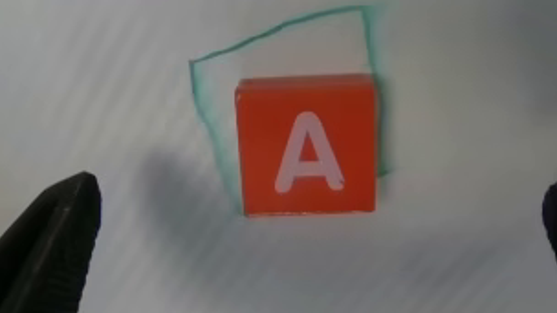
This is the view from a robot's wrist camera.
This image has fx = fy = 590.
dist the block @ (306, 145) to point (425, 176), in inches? My estimate is 1.4 in.
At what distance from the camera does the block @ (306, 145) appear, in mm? Approximately 129 mm.
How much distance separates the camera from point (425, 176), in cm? Roughly 14.5 cm from the viewpoint.
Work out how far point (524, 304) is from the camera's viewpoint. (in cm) The depth is 15.3 cm.
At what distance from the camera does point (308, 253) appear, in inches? Looks like 5.9 in.
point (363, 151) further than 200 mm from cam No
